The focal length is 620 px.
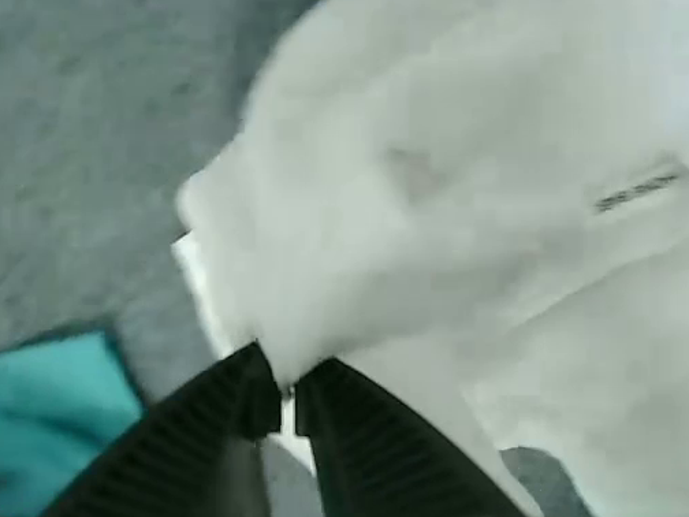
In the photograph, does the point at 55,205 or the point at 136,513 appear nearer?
the point at 136,513

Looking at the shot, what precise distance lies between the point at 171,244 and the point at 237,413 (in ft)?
0.45

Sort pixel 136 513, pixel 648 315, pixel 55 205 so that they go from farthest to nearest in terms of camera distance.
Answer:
1. pixel 55 205
2. pixel 648 315
3. pixel 136 513

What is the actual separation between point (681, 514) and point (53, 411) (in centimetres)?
22.8

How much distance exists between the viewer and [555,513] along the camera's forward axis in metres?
0.24

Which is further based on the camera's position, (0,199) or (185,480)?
(0,199)

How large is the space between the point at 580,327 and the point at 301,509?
12.9cm

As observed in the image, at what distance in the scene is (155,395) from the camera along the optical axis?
24.1 centimetres

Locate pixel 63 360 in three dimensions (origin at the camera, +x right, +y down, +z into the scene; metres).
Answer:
(-0.107, 0.039, 0.233)

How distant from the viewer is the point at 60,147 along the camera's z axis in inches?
8.98

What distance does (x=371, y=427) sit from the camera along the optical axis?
10.4cm

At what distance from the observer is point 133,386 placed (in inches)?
9.50

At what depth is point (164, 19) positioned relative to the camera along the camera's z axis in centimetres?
21.7

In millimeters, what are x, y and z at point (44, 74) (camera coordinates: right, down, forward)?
(-111, -68, 224)

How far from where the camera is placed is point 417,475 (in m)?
0.09

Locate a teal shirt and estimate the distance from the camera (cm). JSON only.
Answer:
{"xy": [0, 421], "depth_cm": 22.9}

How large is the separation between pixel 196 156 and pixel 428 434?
15.7cm

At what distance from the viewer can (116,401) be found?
234 mm
